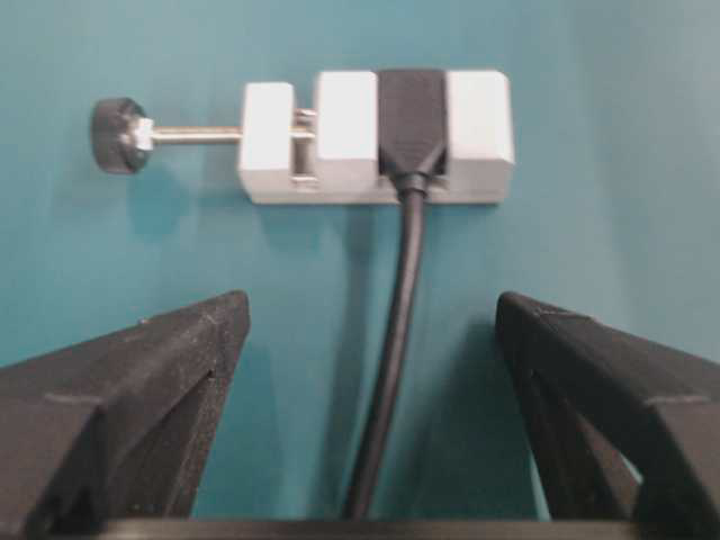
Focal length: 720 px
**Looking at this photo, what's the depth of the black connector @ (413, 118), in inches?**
6.8 inches

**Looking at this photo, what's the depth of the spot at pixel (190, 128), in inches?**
7.3 inches

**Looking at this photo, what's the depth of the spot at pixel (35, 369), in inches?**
4.0 inches

